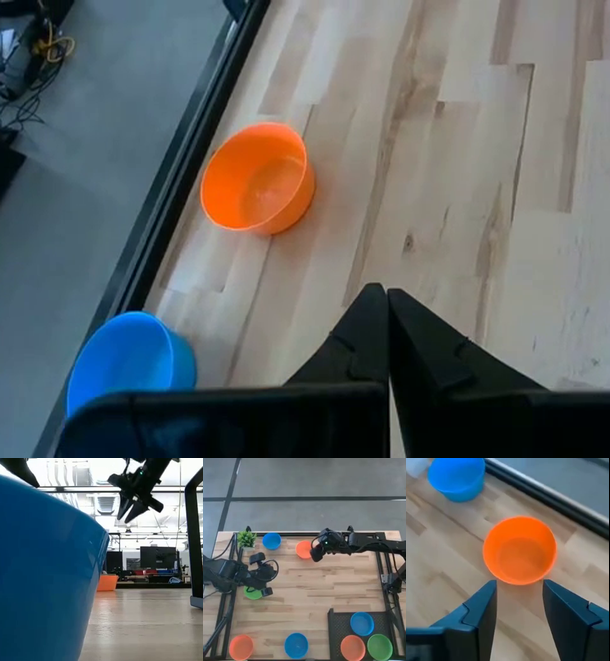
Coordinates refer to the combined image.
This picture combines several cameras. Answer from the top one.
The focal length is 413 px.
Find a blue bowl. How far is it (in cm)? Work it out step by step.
Location: (133, 363)
Opposite edges: (72, 371), (188, 343)
Apparent span = sqrt((188 - 72)^2 + (371 - 343)^2) = 119 px
Real span ≈ 11.4 cm
Distance from the camera = focal length * real span / apparent span = 413 * 11.4 / 119 = 39.6 cm
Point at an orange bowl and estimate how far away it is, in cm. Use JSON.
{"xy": [258, 192], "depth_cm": 45.4}
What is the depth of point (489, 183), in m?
0.367
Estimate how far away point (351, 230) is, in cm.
39.7
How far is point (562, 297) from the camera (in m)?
0.312
